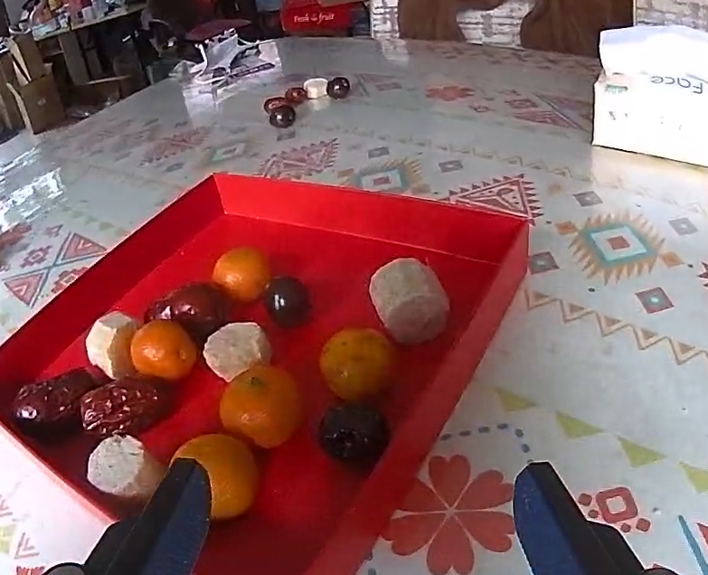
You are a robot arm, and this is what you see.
distance from camera to the tissue box near (676,106)? Reply in plain English.
Answer: 36.9 cm or so.
Measure the straight-line distance from point (591,404) to point (649,235). Reply in plain English.
Answer: It comes to 15.4 cm.
Determine whether point (649,235) or point (591,404) is closer to the camera. Reply in plain English.
Answer: Pretty sure it's point (591,404).
Report the depth value at point (625,301). Reply in plain English.
Answer: That's 27.9 cm.
